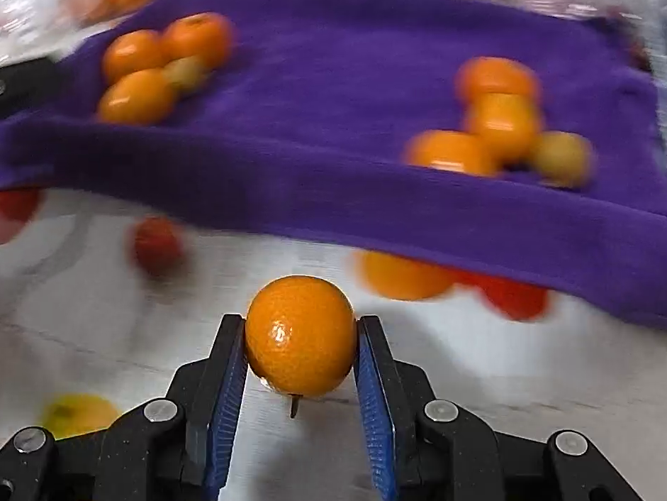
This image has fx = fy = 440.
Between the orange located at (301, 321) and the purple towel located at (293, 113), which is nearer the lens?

The orange

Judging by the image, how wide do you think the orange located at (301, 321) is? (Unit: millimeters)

28 millimeters

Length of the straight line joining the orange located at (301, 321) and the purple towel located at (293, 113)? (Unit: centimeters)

15.3 centimeters

